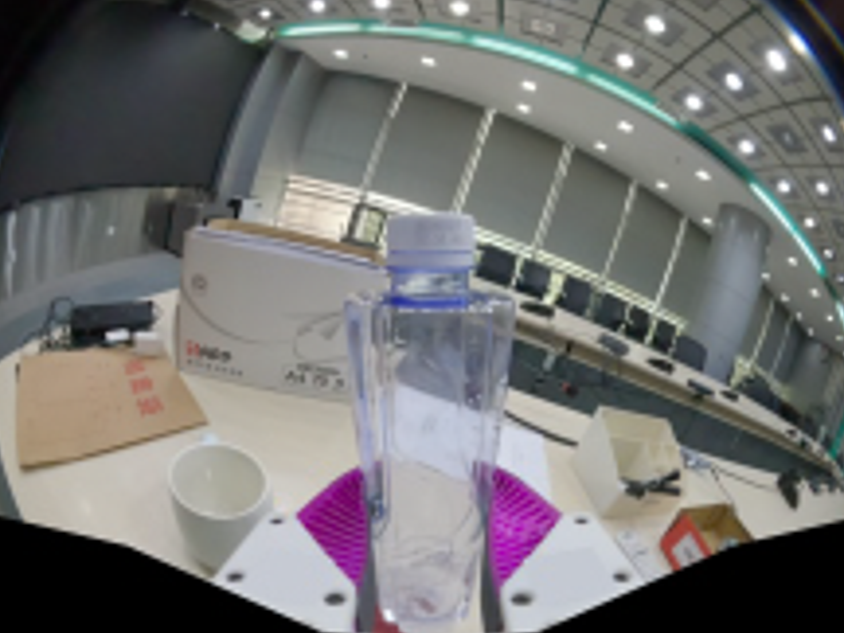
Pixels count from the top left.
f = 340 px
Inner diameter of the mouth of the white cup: 8 centimetres
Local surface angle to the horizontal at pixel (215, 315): 89°
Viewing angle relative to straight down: 74°
